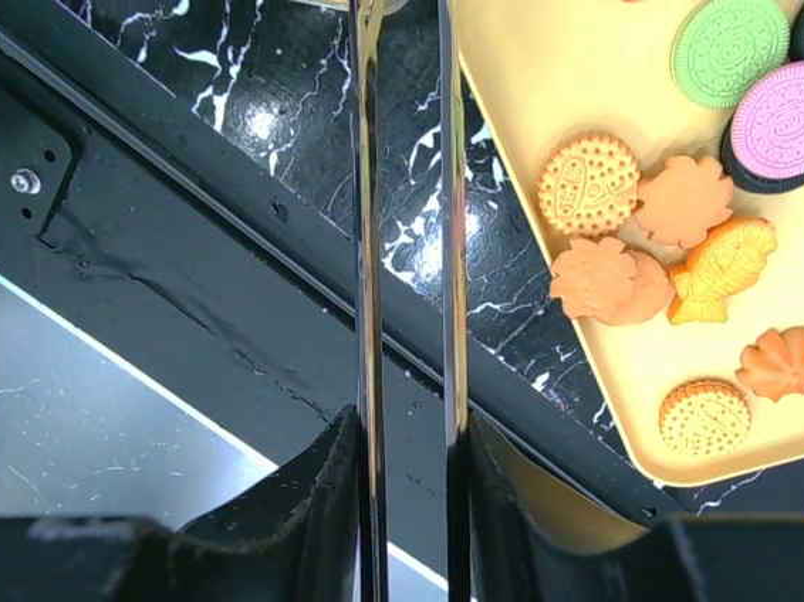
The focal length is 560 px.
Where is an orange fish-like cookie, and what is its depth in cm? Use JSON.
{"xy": [725, 263], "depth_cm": 26.0}
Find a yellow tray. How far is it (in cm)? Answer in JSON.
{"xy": [558, 70], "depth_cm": 24.9}
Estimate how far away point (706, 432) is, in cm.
31.3
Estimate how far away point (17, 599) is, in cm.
3.1
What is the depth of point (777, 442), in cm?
31.9
